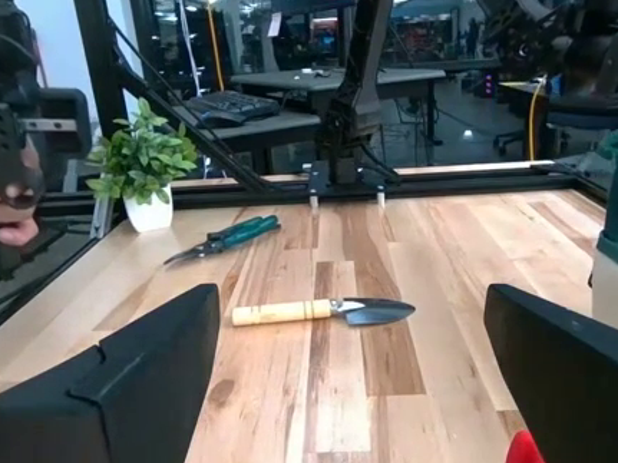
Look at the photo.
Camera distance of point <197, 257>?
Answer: 59.2 centimeters
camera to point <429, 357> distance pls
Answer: 37.7 centimeters
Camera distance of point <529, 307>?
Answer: 8.9 centimeters
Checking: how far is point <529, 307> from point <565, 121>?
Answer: 288.2 centimeters
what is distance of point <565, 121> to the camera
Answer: 253.4 centimeters
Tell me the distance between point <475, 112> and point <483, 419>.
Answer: 388.2 centimeters
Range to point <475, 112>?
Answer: 380.8 centimeters
